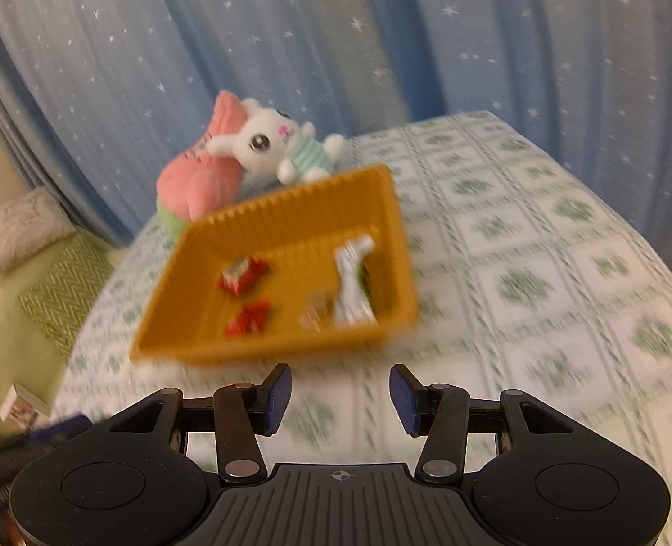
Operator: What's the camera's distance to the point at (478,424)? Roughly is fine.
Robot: 8cm.
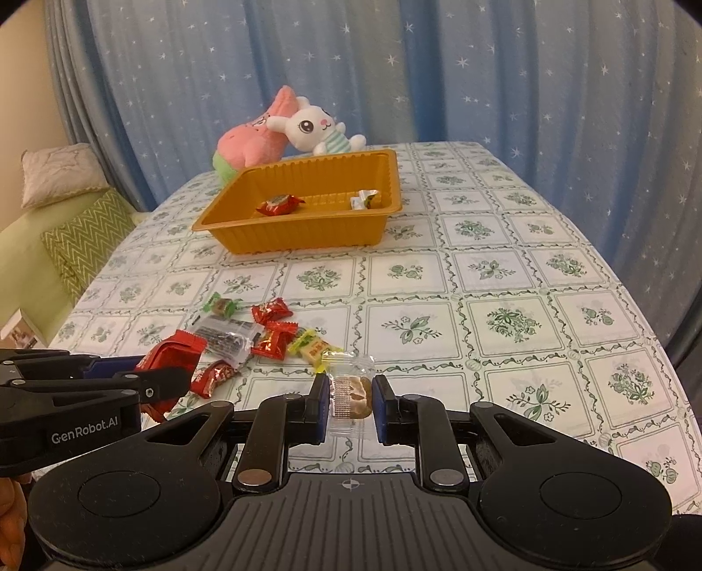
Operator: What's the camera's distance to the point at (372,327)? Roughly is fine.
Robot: 31cm.
